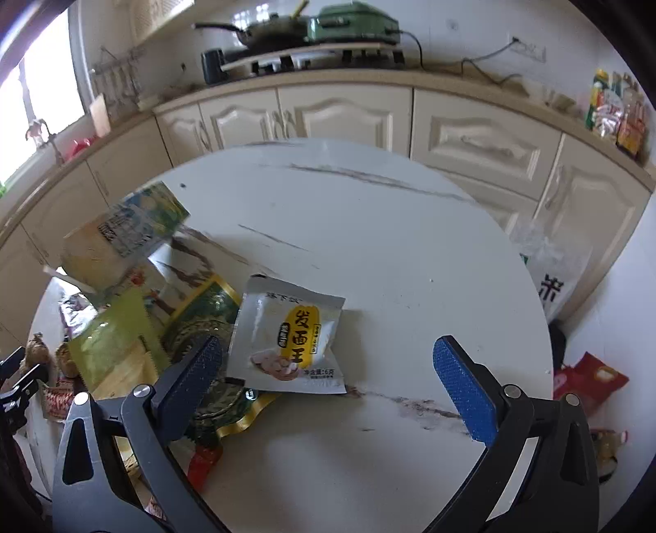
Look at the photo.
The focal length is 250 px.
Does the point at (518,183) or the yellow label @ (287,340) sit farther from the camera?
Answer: the point at (518,183)
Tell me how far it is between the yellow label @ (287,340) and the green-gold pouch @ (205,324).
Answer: 5.7 cm
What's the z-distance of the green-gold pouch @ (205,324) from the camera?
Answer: 14.5 cm
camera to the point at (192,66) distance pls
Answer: 118.0 cm
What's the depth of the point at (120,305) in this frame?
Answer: 12.1 cm
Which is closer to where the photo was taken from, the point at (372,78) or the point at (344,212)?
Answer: the point at (344,212)
